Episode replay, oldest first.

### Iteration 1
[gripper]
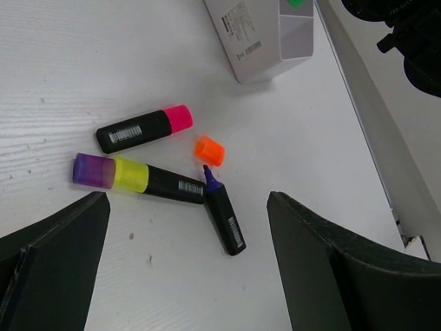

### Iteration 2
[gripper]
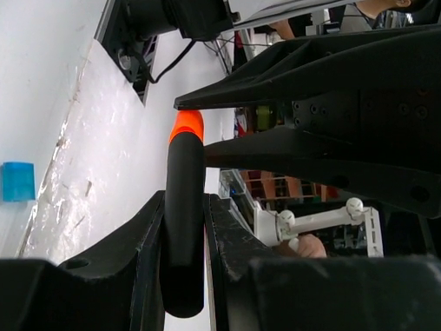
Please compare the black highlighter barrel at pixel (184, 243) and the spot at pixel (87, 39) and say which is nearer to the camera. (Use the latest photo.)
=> the black highlighter barrel at pixel (184, 243)

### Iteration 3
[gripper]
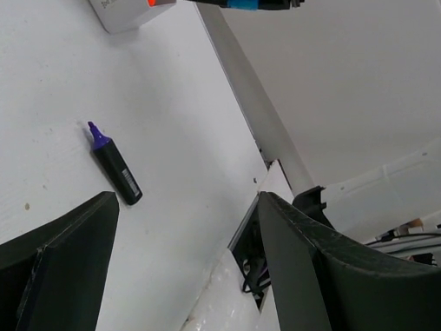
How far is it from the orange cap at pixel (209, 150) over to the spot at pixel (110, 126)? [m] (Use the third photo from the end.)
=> 0.115 m
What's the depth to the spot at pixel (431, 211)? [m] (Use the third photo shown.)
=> 0.842 m
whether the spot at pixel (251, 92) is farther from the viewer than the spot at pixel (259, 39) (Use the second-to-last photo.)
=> no
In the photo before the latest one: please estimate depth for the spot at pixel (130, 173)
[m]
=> 0.438 m
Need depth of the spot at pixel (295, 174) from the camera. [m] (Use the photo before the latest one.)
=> 0.169 m
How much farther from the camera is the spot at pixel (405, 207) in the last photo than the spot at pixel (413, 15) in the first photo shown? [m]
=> 0.256 m
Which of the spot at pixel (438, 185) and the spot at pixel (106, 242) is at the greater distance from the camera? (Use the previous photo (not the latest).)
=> the spot at pixel (438, 185)
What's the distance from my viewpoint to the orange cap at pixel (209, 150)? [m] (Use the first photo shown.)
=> 0.369 m
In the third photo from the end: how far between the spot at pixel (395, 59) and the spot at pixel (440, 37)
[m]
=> 0.557 m
